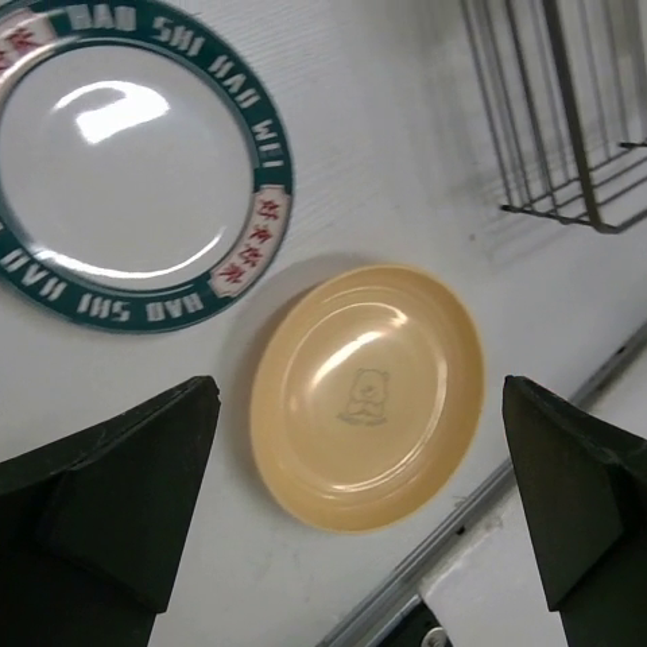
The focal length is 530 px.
Lateral offset direction of the ringed plate at column 117, row 162 relative to the TCP: left or right?
left
How far away along the pointing direction is the ringed plate at column 117, row 162 from the gripper fingertips in inches? Leave out the unit.
6.8
How far from the tips of my gripper is the yellow plate at column 367, row 399 in inches? Leave out the unit.
10.0
